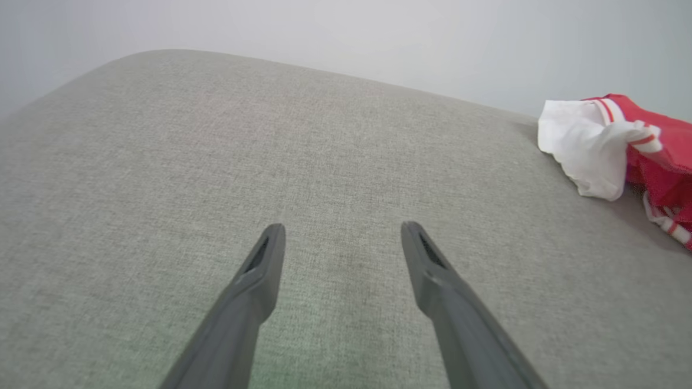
The range from the camera to the surface at x=332, y=171 is 21 cm.
The range from the camera to the surface at x=192, y=81 is 29 cm.
The range from the camera to the surface at x=242, y=324 is 7 cm.
The range from the camera to the surface at x=87, y=253 is 14 cm.
The range from the camera to the surface at x=448, y=38 is 45 cm.
The range from the camera to the surface at x=387, y=280 is 16 cm.
In the real scene, the surface at x=585, y=207 and the surface at x=387, y=280 are separated by 18 cm, point to point.
In camera coordinates, the surface at x=585, y=207 has a depth of 22 cm.
